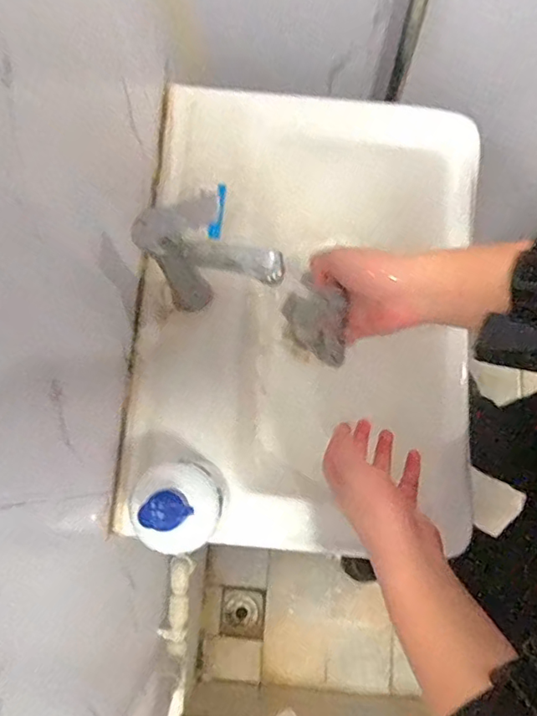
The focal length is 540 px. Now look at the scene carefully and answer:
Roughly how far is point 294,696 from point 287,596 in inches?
8.25

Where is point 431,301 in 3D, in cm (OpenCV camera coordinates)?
(13.3, -4.6, 44.1)

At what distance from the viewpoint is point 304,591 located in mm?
1301

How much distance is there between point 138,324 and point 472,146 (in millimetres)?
428

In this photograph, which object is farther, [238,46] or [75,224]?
[238,46]

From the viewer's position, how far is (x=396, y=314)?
0.48 metres

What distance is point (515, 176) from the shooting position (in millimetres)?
930

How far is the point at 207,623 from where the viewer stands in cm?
125.8

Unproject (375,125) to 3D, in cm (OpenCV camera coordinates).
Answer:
(12.3, -26.7, 62.4)

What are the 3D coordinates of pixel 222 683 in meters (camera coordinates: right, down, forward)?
(-0.104, 0.740, 1.208)

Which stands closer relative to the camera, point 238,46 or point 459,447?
point 459,447

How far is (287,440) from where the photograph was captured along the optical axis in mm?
634

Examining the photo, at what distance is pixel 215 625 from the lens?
4.150ft

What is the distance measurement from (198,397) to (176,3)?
0.43 m

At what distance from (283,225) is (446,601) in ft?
1.54

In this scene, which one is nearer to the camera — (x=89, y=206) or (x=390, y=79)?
(x=89, y=206)

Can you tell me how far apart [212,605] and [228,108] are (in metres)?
1.10

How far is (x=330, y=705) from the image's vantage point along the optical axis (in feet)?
3.96

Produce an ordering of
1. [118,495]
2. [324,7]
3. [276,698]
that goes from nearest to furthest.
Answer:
[118,495], [324,7], [276,698]

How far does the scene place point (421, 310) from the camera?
452mm

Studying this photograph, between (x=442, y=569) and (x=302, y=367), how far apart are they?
1.099 ft

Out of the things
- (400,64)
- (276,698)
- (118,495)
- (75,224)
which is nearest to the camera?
(75,224)

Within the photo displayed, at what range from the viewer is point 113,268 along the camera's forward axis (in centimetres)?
50.1
